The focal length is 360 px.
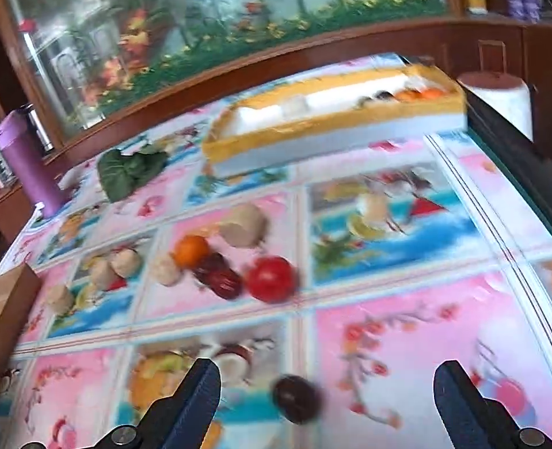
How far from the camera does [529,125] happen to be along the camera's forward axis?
3.190 feet

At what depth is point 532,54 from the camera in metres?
0.960

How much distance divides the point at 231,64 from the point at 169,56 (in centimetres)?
29.6

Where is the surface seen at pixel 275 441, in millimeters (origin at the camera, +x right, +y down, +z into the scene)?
(-3, 111, 158)

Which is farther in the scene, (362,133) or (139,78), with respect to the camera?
(139,78)

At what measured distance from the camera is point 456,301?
7.31 inches

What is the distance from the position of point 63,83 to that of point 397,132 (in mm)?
1606

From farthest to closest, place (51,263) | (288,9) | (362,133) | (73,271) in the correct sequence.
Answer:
1. (288,9)
2. (51,263)
3. (73,271)
4. (362,133)

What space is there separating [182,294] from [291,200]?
0.130 meters

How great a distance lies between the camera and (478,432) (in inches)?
2.43

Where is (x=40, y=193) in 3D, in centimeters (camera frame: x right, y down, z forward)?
(-46.2, -7.5, 57.9)

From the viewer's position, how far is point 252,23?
1.232m

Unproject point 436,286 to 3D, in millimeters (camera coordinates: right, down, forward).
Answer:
(99, 37, 200)

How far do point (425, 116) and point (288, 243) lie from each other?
0.651 feet

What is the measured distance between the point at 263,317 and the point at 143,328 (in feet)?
0.353

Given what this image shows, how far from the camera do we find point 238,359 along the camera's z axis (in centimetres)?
20.9

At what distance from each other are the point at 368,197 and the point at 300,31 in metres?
1.171

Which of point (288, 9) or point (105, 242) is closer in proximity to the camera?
point (105, 242)

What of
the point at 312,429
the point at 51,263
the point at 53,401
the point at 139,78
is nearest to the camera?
the point at 312,429

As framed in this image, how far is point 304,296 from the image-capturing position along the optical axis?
9.15 inches

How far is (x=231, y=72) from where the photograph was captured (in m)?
1.262

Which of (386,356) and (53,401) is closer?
(386,356)

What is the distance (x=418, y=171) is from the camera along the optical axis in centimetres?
30.1
